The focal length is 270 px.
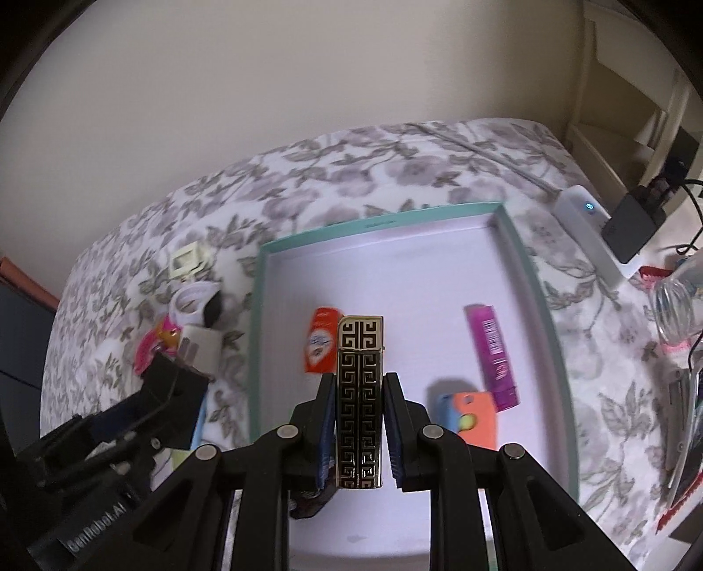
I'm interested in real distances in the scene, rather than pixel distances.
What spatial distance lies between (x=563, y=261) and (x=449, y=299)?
5.17 inches

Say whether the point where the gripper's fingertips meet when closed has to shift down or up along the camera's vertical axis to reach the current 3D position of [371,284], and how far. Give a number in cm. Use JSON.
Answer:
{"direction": "up", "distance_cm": 5.8}

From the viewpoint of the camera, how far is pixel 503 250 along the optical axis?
219 mm

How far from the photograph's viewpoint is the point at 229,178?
365 mm

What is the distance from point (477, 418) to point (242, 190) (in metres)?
0.39

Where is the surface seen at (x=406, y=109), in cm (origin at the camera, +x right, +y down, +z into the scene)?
(7.7, -30.7, 32.6)

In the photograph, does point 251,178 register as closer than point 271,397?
No

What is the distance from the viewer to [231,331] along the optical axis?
0.815 feet

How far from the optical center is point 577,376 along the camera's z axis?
6.45 inches

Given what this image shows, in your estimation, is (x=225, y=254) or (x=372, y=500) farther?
(x=225, y=254)

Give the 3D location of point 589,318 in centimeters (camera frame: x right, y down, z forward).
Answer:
(21.1, 0.8, 17.7)

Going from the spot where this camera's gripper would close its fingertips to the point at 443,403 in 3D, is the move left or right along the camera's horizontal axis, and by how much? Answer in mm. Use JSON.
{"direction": "right", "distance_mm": 57}

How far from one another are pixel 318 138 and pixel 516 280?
0.34 metres

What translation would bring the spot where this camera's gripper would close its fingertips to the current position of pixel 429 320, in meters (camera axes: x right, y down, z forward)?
(0.057, -0.028, 0.080)

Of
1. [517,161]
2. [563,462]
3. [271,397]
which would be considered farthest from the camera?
[517,161]

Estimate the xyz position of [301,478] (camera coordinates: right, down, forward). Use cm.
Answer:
(-1.6, 4.8, 6.5)

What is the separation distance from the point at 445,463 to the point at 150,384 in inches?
6.40

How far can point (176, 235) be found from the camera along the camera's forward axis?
0.34 m

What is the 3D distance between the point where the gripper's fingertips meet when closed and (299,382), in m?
0.10

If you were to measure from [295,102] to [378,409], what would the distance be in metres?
0.42

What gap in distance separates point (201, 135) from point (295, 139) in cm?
17.0

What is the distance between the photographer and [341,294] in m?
0.23

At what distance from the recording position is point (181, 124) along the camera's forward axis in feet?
1.00

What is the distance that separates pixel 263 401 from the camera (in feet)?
0.66

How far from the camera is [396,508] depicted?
0.514ft

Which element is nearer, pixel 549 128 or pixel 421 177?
pixel 421 177

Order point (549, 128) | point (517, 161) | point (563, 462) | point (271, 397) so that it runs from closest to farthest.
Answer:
point (563, 462), point (271, 397), point (517, 161), point (549, 128)
